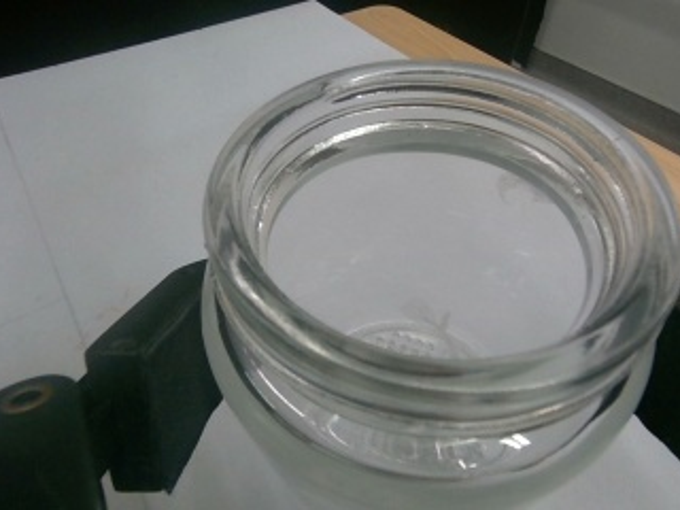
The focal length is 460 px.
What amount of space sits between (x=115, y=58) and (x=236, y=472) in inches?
14.24

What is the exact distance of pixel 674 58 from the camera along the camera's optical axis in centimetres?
143.9

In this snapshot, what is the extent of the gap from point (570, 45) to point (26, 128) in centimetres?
195.4

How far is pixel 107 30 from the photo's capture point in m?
0.433

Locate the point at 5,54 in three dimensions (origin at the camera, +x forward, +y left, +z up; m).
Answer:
(0.408, 0.281, 0.169)

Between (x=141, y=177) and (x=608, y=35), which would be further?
(x=608, y=35)

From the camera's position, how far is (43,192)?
286mm

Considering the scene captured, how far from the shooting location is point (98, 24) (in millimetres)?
429

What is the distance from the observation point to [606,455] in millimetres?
174

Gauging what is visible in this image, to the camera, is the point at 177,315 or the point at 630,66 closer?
the point at 177,315

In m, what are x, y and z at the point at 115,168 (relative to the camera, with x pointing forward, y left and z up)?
(0.300, 0.140, 0.054)

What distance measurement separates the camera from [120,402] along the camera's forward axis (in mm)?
68

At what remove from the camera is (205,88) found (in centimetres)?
36.3

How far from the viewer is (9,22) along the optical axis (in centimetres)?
40.1

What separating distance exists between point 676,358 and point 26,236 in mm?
295

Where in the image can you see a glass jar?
(438, 277)

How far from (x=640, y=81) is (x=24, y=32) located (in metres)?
1.814
